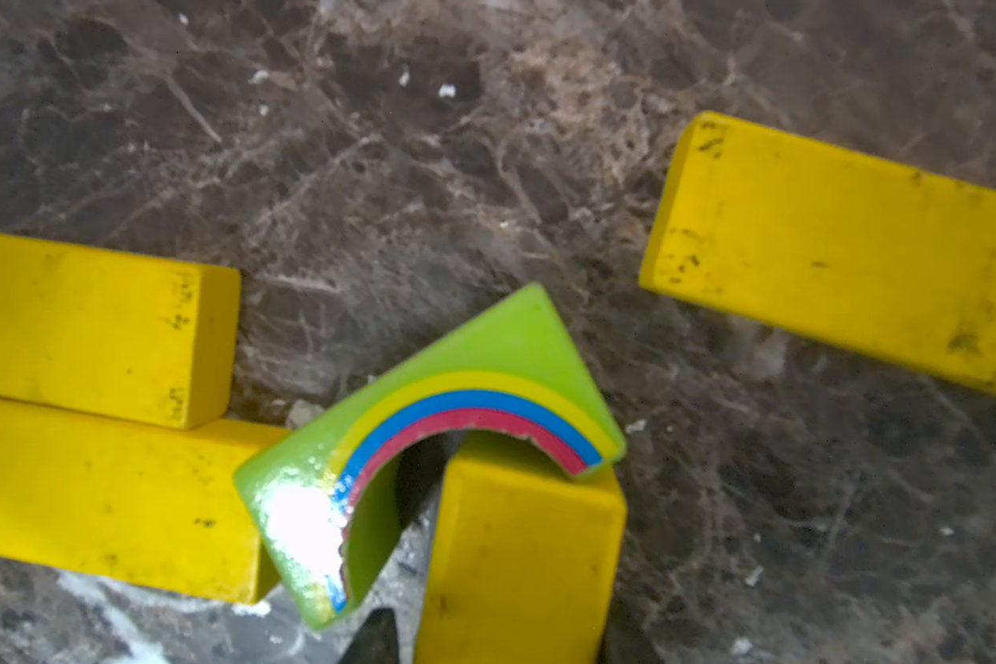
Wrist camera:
Q1. is the yellow bar at (512,555) left or right of the lone bar at (941,275) in this picture?
A1. left

Q2. The green arch at (492,342) is fixed in place; which horizontal direction should the lone bar at (941,275) be shifted to reach it?
A2. left

Q3. Which way, up or down in the image, would the yellow bar at (512,555) have to slide to end up at the lone bar at (941,275)?
A3. up

Q4. In image coordinates, must the green arch at (492,342) move up or down to reach the yellow bar at (512,555)?
A4. down

Q5. Is advancing the gripper 0.02m too little to take its fingertips up to the green arch at (492,342)? Yes or no?
A5. No

Q6. Would advancing the gripper 0.01m along its pointing direction carry the fingertips beyond the point level with the lone bar at (941,275)? Yes or no?
A6. No

